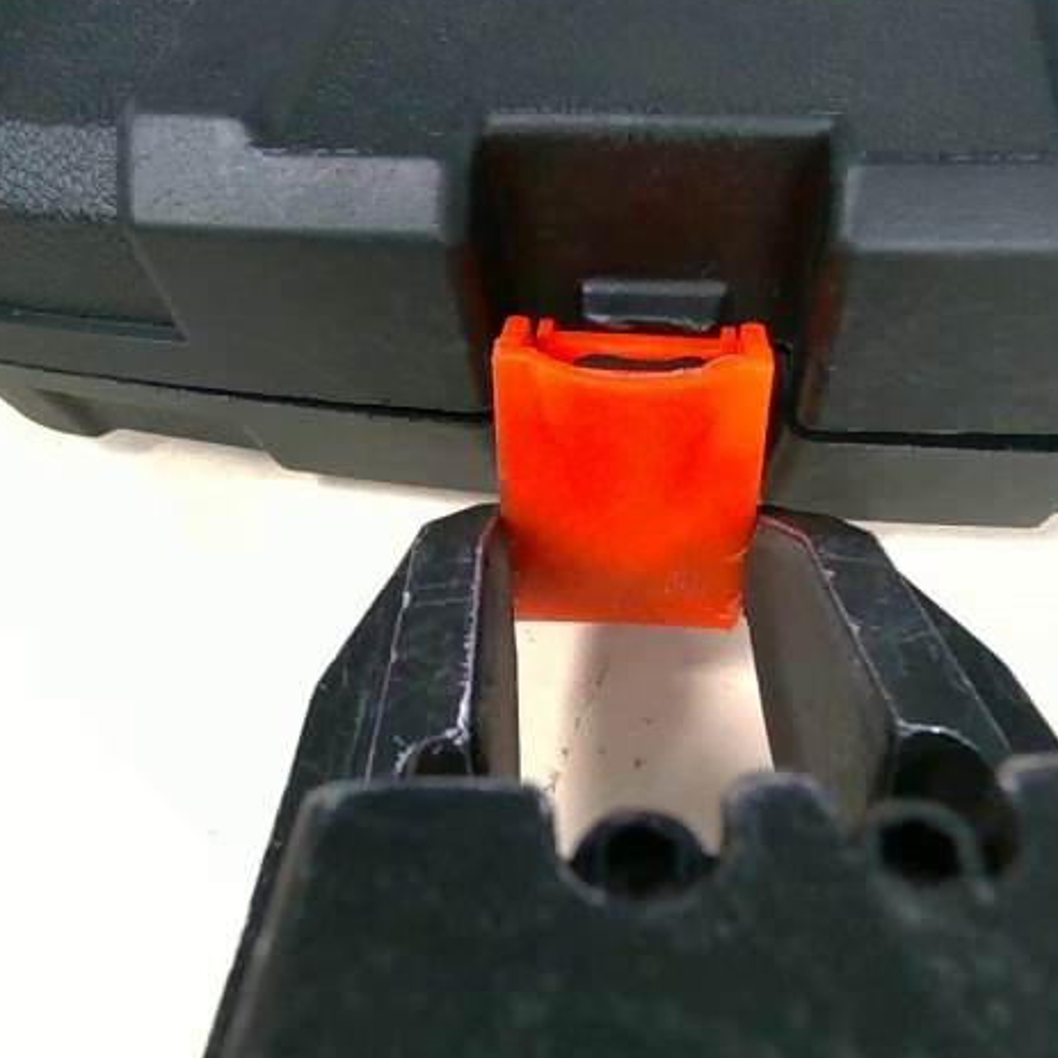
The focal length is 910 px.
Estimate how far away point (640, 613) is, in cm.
11.3
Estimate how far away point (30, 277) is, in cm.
10.2
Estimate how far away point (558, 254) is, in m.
0.089
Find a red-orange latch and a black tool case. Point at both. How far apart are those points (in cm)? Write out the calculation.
Red-orange latch: at (631, 435), depth ≈ 9.2 cm
Black tool case: at (236, 206), depth ≈ 8.2 cm
Gap in the image plane ≈ 4.2 cm
Depth gap = 9.2 − 8.2 = 1.0 cm
Distance = √(gap in the image plane² + depth gap²) = √(4.2² + 1.0²) = 4.3 cm
